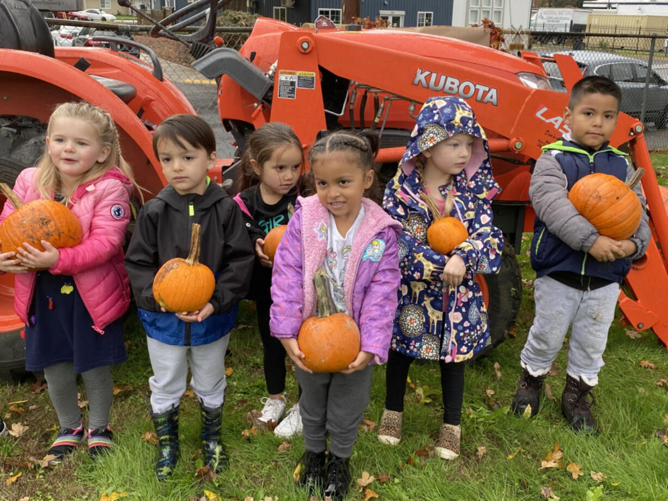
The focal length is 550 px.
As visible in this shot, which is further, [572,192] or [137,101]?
[137,101]

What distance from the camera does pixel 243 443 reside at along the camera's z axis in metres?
2.91

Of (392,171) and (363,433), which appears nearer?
(363,433)

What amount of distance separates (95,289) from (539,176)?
2188 mm

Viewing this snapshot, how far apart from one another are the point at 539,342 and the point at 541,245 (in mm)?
543

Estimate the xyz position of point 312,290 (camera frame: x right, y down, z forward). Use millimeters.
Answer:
(-89, 165, 2285)

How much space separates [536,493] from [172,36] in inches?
148

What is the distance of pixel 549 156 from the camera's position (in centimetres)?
277

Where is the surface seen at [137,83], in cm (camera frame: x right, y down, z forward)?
(-150, -127, 423)

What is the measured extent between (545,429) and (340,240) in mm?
1676

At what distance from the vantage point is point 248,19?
19031mm

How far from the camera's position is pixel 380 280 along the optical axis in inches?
89.7

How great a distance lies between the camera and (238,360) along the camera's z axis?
3797 millimetres

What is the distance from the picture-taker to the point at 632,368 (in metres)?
3.68

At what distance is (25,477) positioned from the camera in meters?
2.67

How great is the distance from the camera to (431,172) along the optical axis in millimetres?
2617

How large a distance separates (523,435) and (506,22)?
3307 cm

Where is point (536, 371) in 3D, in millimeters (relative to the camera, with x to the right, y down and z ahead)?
(1124, 671, 3068)

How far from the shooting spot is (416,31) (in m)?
4.20

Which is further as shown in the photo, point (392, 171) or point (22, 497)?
point (392, 171)

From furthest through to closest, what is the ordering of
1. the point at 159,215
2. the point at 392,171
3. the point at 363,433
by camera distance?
the point at 392,171 → the point at 363,433 → the point at 159,215

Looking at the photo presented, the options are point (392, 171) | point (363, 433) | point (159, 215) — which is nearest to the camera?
point (159, 215)

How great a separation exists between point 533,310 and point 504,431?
1.64 metres
